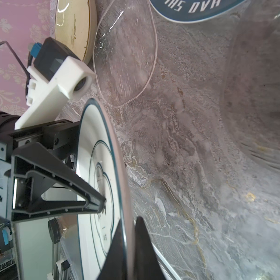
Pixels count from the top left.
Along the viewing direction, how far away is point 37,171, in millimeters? About 120 mm from the camera.
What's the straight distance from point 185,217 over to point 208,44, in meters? About 0.20 m.
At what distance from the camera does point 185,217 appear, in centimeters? Approximately 22 cm.
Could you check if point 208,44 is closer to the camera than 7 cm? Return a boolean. false
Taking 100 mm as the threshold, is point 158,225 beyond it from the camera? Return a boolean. true
